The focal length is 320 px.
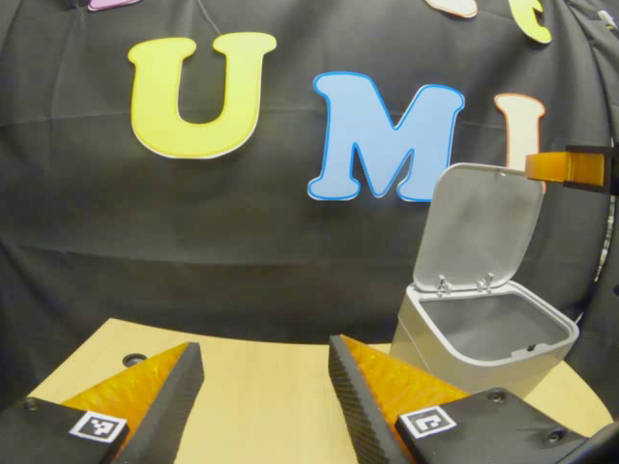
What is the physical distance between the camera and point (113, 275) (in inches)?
27.29

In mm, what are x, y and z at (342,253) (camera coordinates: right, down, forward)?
(82, 60, 748)

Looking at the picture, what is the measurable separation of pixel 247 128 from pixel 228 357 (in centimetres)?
60.0

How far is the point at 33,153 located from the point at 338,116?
2.727 feet

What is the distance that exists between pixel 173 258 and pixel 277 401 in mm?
452

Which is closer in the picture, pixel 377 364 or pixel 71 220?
pixel 377 364

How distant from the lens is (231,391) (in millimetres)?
542

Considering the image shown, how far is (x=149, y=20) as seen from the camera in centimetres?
53.7

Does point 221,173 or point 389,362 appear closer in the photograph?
point 389,362

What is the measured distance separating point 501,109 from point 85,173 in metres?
1.156

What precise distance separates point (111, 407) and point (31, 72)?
1026 millimetres

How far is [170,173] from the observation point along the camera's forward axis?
651mm

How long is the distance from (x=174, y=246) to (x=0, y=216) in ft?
2.054

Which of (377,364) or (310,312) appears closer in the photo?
(377,364)

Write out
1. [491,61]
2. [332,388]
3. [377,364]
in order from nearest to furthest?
[377,364] < [332,388] < [491,61]

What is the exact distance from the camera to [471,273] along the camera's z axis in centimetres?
46.0

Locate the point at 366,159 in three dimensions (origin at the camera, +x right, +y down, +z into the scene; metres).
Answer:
(0.137, -0.188, 0.700)

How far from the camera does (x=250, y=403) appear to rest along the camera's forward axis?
0.514m

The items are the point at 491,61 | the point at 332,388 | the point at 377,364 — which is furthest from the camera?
the point at 491,61

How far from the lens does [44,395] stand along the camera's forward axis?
34.6cm

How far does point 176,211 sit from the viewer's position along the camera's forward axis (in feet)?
2.220

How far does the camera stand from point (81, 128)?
57.9 cm

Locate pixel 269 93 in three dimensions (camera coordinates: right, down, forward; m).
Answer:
(-0.083, -0.361, 0.639)
